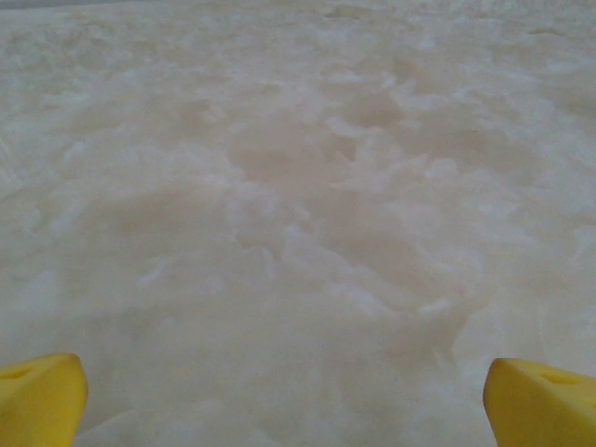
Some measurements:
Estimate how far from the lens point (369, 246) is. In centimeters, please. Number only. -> 18.2
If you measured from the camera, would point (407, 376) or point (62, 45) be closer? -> point (407, 376)
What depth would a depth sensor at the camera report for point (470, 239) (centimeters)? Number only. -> 18.5
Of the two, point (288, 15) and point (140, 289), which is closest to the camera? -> point (140, 289)
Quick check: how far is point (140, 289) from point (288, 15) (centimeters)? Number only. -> 27.6
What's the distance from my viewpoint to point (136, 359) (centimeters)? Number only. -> 14.7
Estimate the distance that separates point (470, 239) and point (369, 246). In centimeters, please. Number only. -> 4.6
